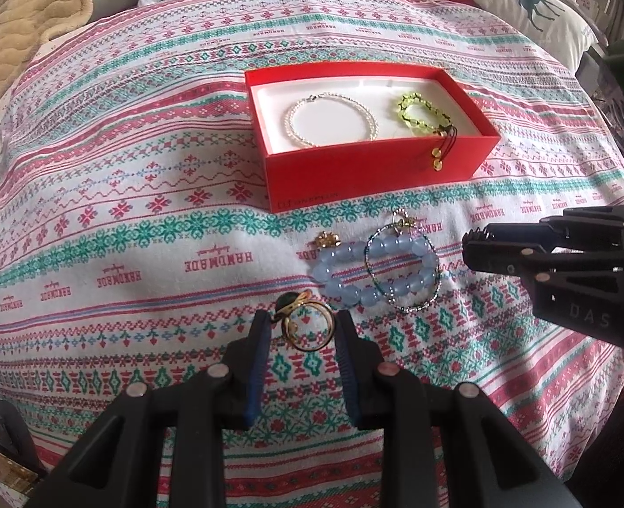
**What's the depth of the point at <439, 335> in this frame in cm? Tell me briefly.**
The estimated depth of the point at <439, 335> from the camera is 15.4 centimetres.

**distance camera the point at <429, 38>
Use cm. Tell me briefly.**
From where the picture was taken, the point at <429, 38> is about 30.7 centimetres away.

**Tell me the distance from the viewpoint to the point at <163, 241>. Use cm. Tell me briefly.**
The point at <163, 241> sits 15.0 centimetres from the camera.

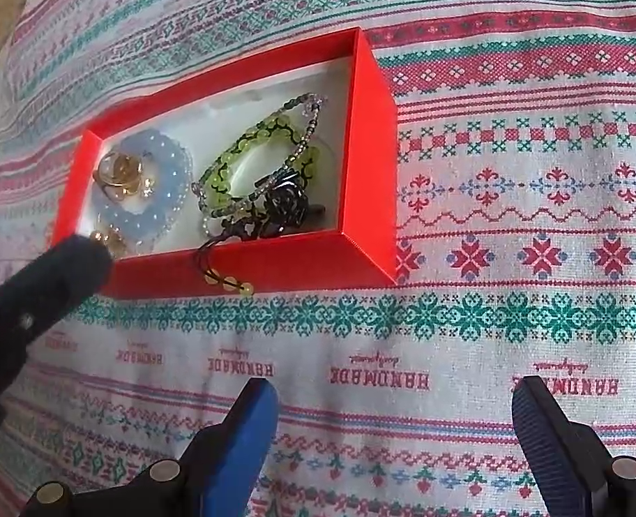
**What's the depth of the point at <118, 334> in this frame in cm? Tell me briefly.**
The estimated depth of the point at <118, 334> from the camera is 24.1 centimetres.

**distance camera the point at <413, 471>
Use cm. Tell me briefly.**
From where the picture was taken, the point at <413, 471> is about 14.7 centimetres away.

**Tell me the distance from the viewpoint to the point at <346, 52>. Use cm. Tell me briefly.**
The point at <346, 52> sits 17.0 centimetres from the camera.

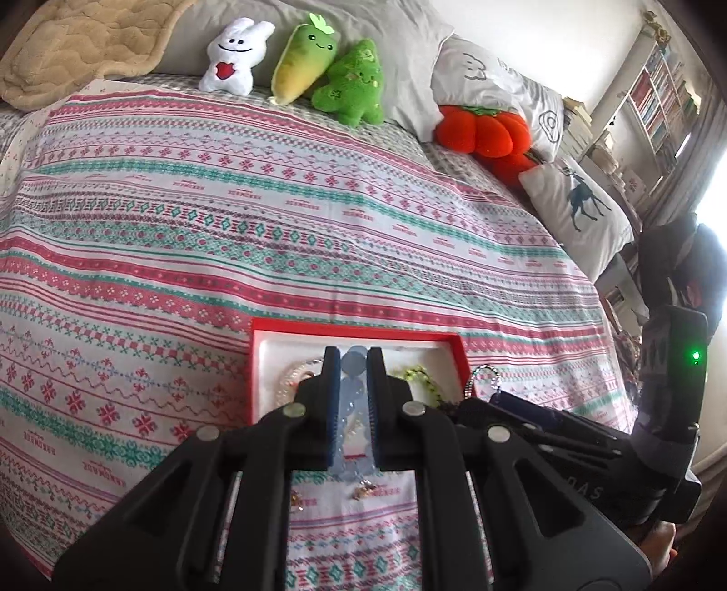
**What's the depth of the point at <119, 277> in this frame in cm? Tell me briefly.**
The estimated depth of the point at <119, 277> from the camera is 17.9 centimetres.

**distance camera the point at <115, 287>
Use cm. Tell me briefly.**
From where the picture was taken, the point at <115, 287> is about 17.2 centimetres away.

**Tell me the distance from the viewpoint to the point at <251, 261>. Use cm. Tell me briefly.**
The point at <251, 261> sits 24.7 centimetres from the camera.

